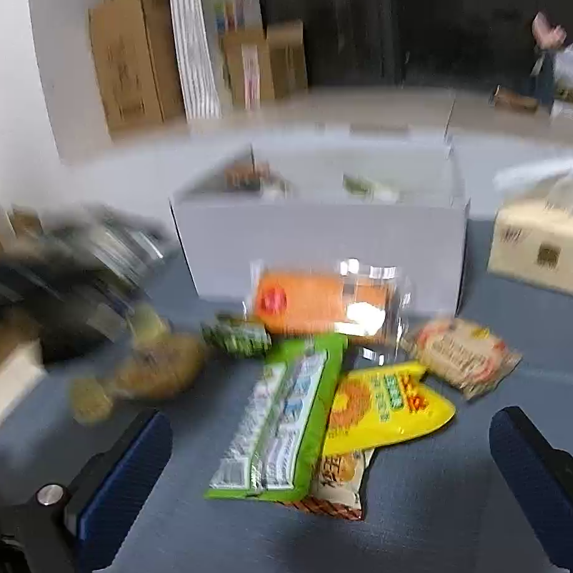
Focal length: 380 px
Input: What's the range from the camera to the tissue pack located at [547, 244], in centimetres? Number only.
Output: 35.3
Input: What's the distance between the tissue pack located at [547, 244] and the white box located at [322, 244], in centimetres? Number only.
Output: 23.6
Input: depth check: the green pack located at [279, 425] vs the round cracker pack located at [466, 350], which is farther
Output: round cracker pack
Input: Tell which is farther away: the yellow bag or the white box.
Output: white box
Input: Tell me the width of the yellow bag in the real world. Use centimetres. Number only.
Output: 8.0
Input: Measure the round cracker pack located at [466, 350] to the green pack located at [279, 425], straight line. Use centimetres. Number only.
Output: 15.4
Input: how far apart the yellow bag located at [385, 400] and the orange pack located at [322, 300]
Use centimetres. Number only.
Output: 11.7
